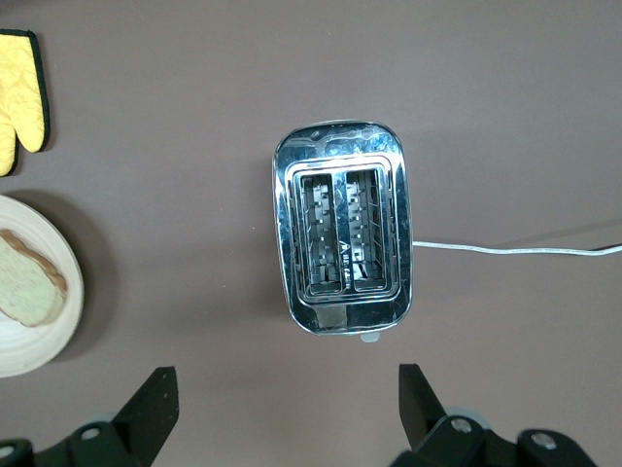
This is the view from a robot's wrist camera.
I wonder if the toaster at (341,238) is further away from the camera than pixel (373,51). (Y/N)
N.
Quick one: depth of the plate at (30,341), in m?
About 0.634 m.
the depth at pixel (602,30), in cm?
About 56.3 cm.
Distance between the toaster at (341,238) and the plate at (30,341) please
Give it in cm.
About 57.8 cm.
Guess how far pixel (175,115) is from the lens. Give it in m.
About 0.600 m.
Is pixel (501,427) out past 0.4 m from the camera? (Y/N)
Y.
